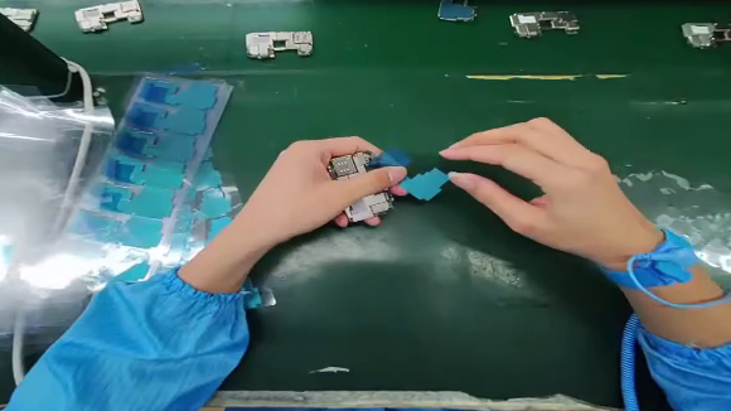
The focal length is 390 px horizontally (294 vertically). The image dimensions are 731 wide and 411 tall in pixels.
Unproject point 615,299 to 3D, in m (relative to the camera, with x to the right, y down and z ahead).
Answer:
(0.203, 0.101, 0.342)

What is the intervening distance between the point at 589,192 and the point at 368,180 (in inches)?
5.60

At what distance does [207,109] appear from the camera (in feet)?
1.197

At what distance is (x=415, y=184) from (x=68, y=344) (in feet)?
0.901

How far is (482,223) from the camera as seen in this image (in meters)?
0.347

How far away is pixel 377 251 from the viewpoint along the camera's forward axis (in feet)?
1.112

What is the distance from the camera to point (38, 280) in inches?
12.19

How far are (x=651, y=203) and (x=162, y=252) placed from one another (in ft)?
1.439

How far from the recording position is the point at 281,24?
1.319 feet

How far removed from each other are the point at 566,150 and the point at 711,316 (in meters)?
0.170

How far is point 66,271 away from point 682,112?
59.5 centimetres

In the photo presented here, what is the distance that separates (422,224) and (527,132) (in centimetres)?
12.8

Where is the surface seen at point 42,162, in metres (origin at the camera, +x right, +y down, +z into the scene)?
(-0.300, -0.053, 0.340)

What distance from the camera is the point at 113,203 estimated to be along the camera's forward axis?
0.337m

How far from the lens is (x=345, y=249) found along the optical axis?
341 mm

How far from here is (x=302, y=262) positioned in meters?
0.340

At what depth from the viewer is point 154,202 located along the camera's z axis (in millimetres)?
341

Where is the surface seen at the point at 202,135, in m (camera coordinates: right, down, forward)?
(-0.155, -0.089, 0.360)
